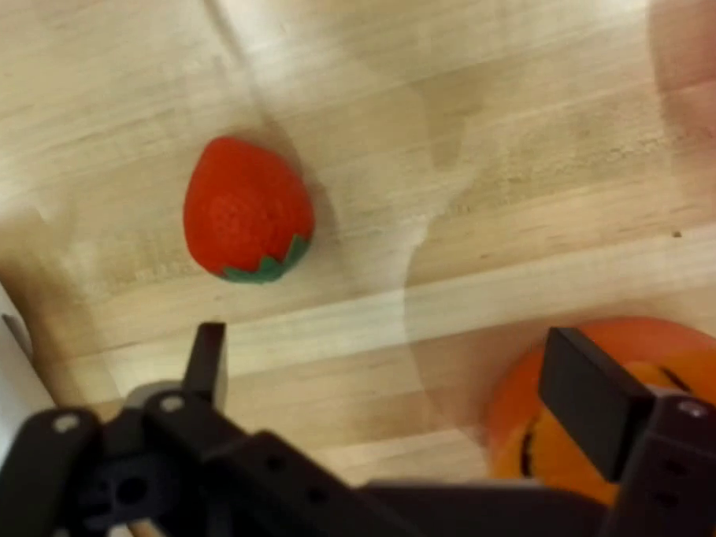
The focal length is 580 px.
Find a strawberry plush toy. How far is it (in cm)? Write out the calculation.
Pixel: (250, 215)
Edge pixels: (225, 278), (271, 153)
Apparent size = √((271 − 225)² + (278 − 153)²) = 133 px
Real size ≈ 4.3 cm
Distance = focal length × real size ÷ apparent size = 580 × 4.3 ÷ 133 = 18.8 cm
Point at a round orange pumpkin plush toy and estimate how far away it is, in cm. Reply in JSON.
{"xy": [550, 455], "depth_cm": 16.8}
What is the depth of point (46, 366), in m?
0.265
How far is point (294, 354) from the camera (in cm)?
25.2
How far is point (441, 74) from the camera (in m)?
0.192
